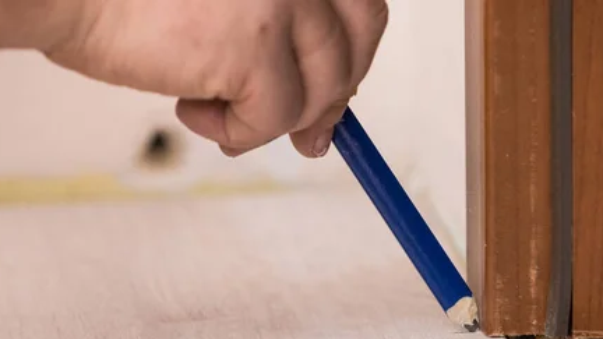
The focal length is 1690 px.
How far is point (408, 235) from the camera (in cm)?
64.7
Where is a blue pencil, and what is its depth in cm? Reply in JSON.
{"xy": [406, 222], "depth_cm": 64.6}
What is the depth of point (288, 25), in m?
0.58
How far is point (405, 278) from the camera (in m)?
0.73
